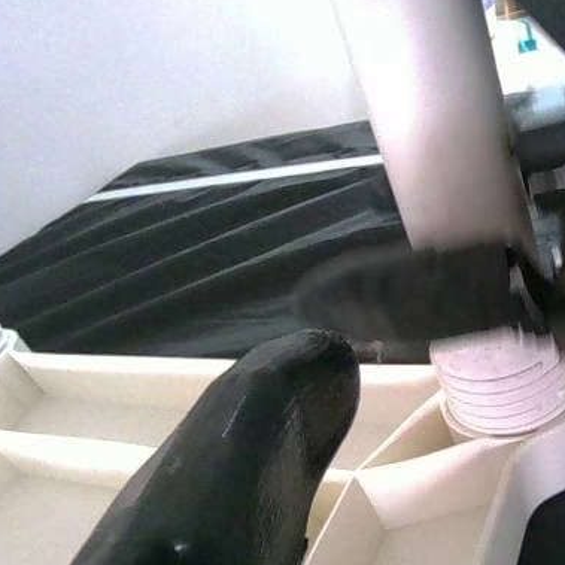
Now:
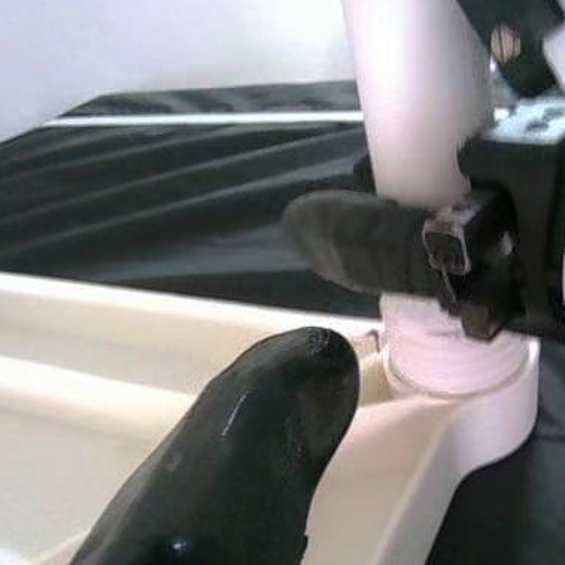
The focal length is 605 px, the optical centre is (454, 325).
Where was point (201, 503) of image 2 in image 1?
on the gripper
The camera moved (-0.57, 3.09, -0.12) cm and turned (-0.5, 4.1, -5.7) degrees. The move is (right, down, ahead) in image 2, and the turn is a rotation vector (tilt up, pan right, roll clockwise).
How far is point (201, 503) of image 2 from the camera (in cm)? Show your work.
In image 1: it moves with the camera, so can't triangulate
Depth by eye ≈ 6.0 cm
